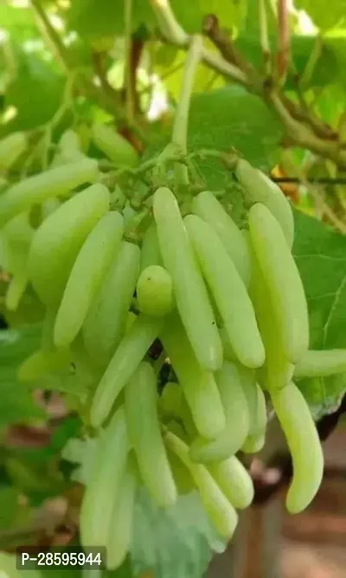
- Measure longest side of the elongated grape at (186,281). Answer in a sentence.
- Measured along its longest side, the elongated grape at (186,281) is about 4.4 cm.
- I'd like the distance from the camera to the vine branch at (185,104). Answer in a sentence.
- The depth of the vine branch at (185,104) is 34.4 cm.
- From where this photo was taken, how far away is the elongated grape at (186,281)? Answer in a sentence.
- Seen from the camera, the elongated grape at (186,281) lies at a depth of 29.7 cm.
